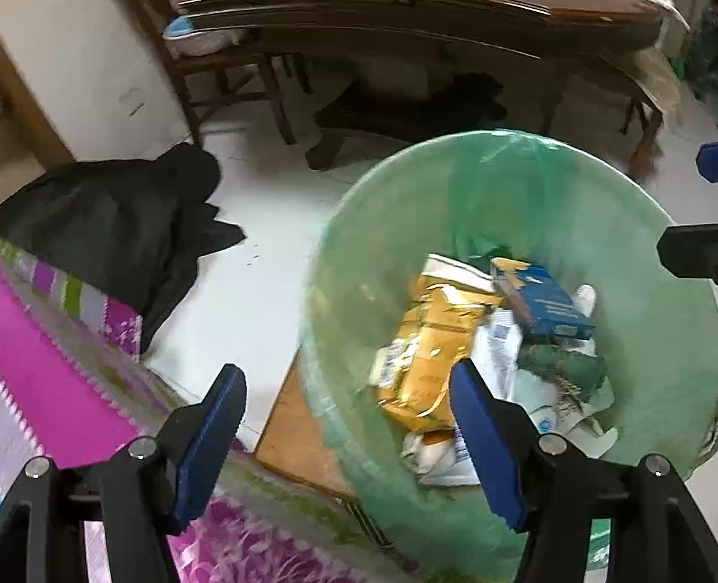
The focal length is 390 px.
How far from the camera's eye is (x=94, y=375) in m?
0.21

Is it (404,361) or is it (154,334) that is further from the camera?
(154,334)

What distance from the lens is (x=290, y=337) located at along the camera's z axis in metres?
1.00

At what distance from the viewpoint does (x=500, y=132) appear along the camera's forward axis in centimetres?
23.5

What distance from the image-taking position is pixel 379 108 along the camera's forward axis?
110.3 centimetres

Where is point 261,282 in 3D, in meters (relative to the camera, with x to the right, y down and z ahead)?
(-0.281, -0.025, 1.096)

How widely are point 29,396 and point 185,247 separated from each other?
1022 mm

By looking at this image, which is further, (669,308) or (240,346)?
(240,346)

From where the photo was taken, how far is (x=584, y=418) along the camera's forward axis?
0.24 metres

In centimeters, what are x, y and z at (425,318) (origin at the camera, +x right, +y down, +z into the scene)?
(4.4, 1.8, 25.3)

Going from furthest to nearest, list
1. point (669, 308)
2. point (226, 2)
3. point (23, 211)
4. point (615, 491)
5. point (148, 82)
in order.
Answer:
point (148, 82) → point (23, 211) → point (226, 2) → point (669, 308) → point (615, 491)

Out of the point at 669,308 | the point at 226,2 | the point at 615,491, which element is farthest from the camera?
the point at 226,2

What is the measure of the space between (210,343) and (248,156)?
29.81 inches

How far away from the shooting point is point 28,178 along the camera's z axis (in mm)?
1058

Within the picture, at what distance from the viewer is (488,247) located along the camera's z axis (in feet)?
1.06

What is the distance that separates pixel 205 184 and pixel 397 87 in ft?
2.48

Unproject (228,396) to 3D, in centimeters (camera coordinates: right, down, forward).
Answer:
(-3.6, 2.9, 10.0)

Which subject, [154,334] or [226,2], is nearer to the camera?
[226,2]

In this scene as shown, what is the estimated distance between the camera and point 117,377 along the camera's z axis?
0.29m

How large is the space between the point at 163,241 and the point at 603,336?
3.695 feet

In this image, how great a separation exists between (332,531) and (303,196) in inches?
45.48

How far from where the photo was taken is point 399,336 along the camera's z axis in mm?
257

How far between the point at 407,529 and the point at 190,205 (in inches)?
50.20
